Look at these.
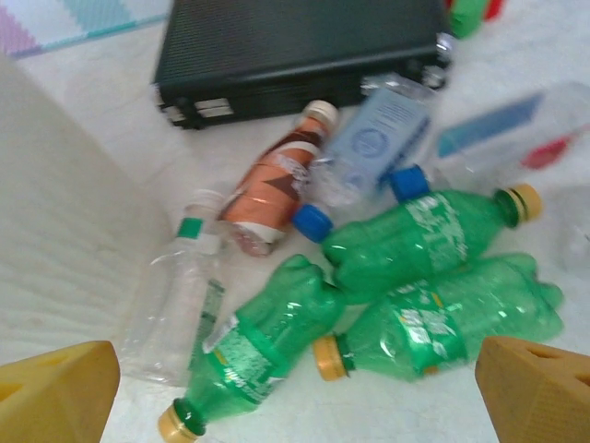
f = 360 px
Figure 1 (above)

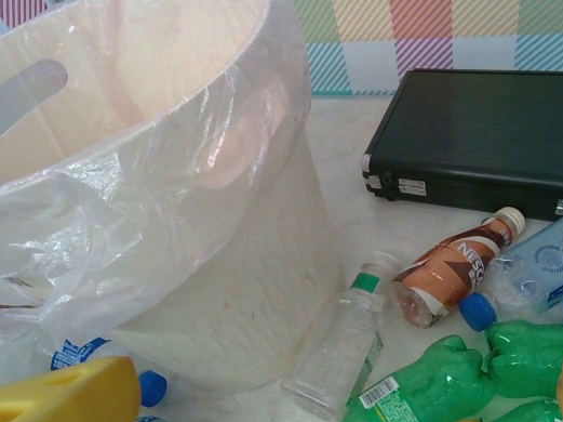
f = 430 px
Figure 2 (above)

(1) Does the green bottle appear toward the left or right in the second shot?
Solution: right
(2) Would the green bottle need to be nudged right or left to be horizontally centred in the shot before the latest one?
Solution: left
